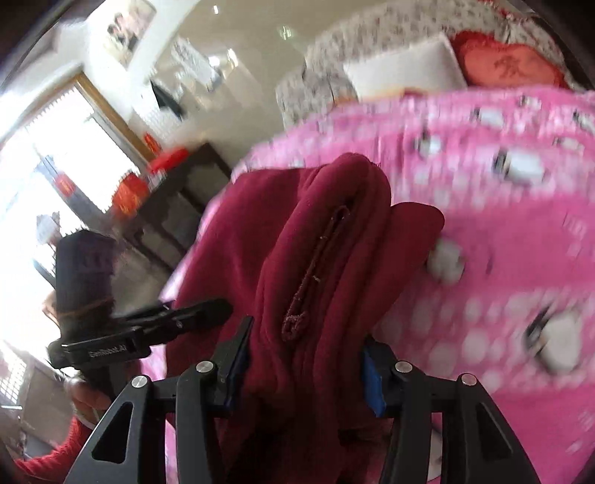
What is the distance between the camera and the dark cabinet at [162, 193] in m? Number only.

1.37

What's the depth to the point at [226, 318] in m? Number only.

0.16

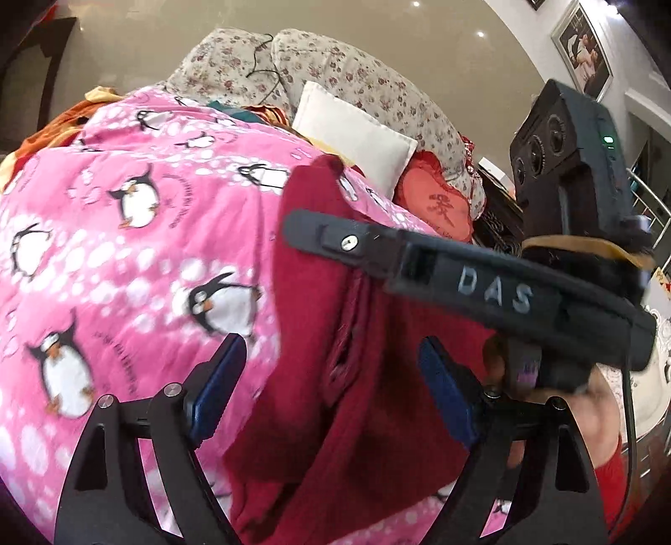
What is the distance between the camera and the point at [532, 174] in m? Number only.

0.10

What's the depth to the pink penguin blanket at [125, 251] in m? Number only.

0.13

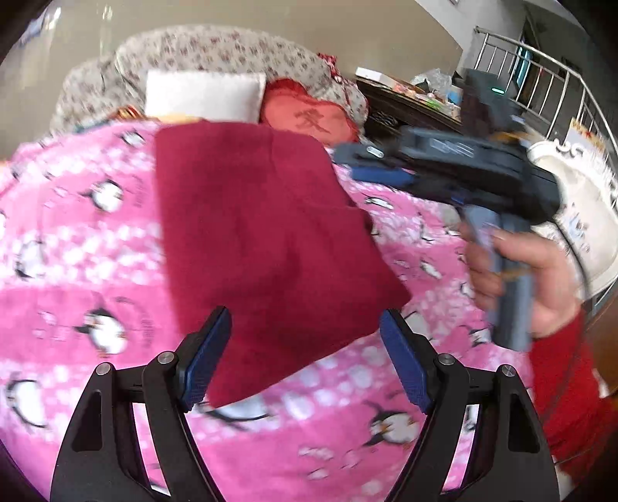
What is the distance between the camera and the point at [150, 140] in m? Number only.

0.27

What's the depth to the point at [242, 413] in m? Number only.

0.13

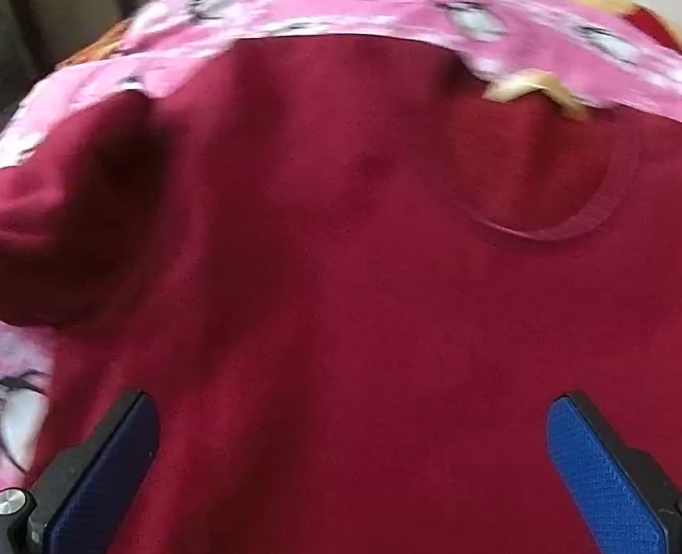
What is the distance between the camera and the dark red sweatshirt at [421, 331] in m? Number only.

0.19

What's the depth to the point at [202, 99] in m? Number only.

0.24

